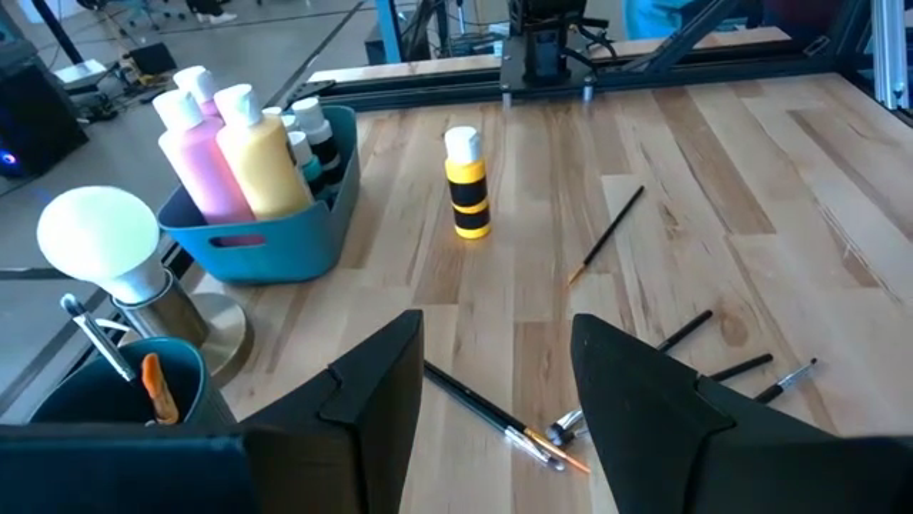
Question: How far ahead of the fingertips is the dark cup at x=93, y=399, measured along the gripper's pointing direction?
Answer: 9.5 cm.

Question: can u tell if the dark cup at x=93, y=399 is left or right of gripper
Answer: Left.

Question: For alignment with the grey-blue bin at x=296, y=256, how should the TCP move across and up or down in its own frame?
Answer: Left by 14.9 cm; down by 7.4 cm.

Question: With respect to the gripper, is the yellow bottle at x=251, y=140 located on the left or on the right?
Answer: Left.

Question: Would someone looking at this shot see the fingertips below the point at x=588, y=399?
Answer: No.

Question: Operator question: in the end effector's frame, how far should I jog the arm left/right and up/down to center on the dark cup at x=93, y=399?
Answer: Left by 19.5 cm; down by 8.9 cm.

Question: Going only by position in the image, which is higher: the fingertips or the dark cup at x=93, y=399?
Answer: The fingertips.

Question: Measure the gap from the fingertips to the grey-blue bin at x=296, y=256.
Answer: 31.6 cm.

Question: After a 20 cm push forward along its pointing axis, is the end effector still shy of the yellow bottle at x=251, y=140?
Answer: Yes.

